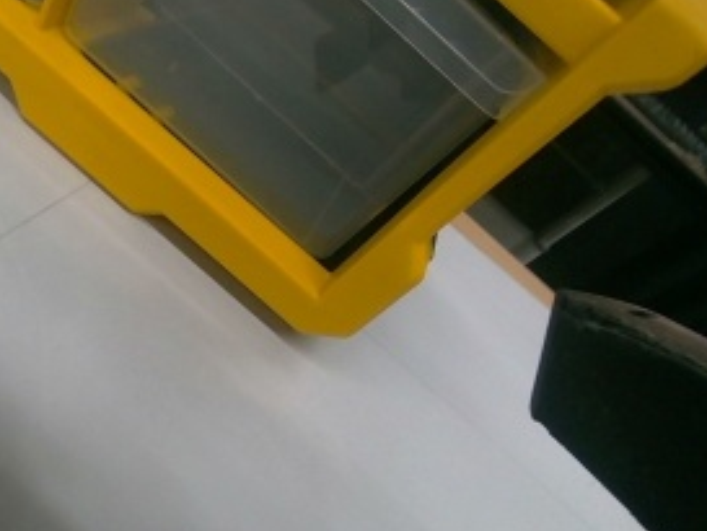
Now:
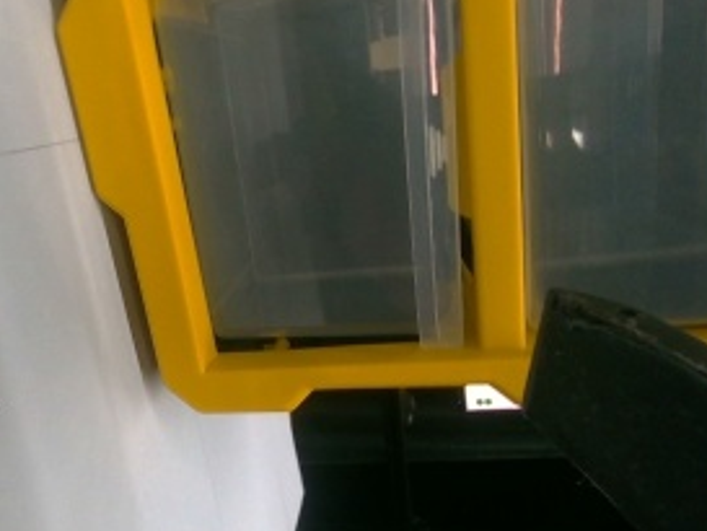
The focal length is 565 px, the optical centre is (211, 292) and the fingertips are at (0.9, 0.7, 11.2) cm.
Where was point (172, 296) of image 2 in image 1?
[243, 249]
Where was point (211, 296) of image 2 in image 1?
[291, 229]
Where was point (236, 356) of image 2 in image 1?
[346, 262]
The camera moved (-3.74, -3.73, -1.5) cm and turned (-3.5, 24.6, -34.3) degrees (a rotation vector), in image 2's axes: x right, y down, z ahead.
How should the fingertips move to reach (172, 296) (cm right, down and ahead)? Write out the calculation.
Match in image 1: (243, 249)
Lens distortion: small
Without the rotation = (243, 249) rotated by (3.5, -24.6, 34.3) degrees = (37, 165)
Parallax in x = 37 - 172 = -135 px
Pixels from centre = 37 - 211 = -174 px
Depth = (focal length · move right - pixels from centre · move ahead) / parallax = (565 · (-3.74) - (-174) · (-1.5)) / (-135) = (-2113.1 - 261) / (-135) = -2374.1 / (-135) = 17.6 cm
Right of the camera = (x - centre x) · depth / focal length = (172 - 211) · 17.6 / 565 = -1.2 cm
Down from the camera = (y - centre y) · depth / focal length = (296 - 292) · 17.6 / 565 = 0.1 cm
Offset = (right, down, depth) - fingertips = (-1.2, 0.1, 17.6) - (0.9, 0.7, 11.2) = (-2.1, -0.6, 6.4) cm
Would the fingertips close on that exact spot? no
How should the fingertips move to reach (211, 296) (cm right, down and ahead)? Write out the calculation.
Match in image 1: (291, 229)
Lens distortion: small
Without the rotation = (291, 229) rotated by (3.5, -24.6, 34.3) degrees = (91, 179)
Parallax in x = 91 - 211 = -120 px
Pixels from centre = 91 - 211 = -120 px
Depth = (focal length · move right - pixels from centre · move ahead) / parallax = (565 · (-3.74) - (-120) · (-1.5)) / (-120) = (-2113.1 - 180) / (-120) = -2293.1 / (-120) = 19.1 cm
Right of the camera = (x - centre x) · depth / focal length = (211 - 211) · 19.1 / 565 = 0.0 cm
Down from the camera = (y - centre y) · depth / focal length = (296 - 292) · 19.1 / 565 = 0.1 cm
Offset = (right, down, depth) - fingertips = (0.0, 0.1, 19.1) - (0.9, 0.7, 11.2) = (-0.9, -0.6, 7.9) cm
Would the fingertips close on that exact spot? no
